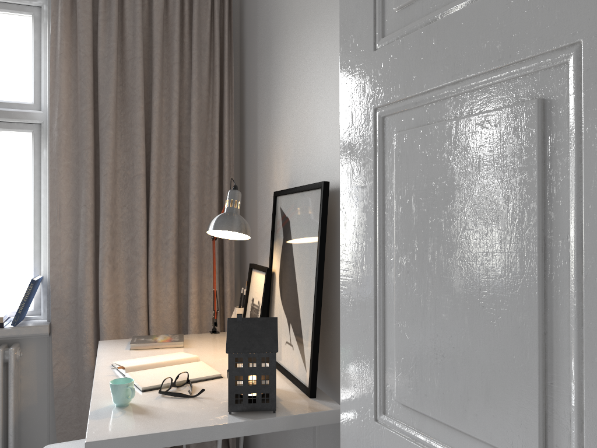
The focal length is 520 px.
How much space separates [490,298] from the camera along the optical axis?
757mm

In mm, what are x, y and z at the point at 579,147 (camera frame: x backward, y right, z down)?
(-640, 348, -93)

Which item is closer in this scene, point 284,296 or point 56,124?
point 284,296

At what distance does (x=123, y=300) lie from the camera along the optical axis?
2382mm

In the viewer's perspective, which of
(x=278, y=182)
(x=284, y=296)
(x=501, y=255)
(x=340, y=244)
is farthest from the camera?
(x=278, y=182)

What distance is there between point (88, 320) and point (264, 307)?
93 cm

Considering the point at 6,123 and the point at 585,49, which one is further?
the point at 6,123

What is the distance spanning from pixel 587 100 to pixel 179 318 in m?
2.18

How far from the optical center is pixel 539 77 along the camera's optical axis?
0.69m

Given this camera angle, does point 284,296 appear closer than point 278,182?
Yes

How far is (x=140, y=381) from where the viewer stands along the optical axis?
1575mm

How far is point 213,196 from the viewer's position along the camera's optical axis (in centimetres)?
251

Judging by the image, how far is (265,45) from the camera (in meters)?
2.24

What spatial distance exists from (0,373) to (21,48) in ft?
4.91

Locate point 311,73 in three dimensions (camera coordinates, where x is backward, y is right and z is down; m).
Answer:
(-1.71, 0.04, -0.49)

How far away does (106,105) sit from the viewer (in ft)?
7.66

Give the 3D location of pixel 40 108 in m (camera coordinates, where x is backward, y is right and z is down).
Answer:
(-2.47, -1.23, -0.54)

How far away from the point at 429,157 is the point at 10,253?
2.25m

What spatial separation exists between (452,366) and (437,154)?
0.34 m

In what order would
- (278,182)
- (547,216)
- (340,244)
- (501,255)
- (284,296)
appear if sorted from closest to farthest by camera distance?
(547,216) → (501,255) → (340,244) → (284,296) → (278,182)

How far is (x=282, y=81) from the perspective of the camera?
201 cm

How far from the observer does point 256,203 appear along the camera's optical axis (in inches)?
93.4

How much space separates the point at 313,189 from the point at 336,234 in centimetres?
16
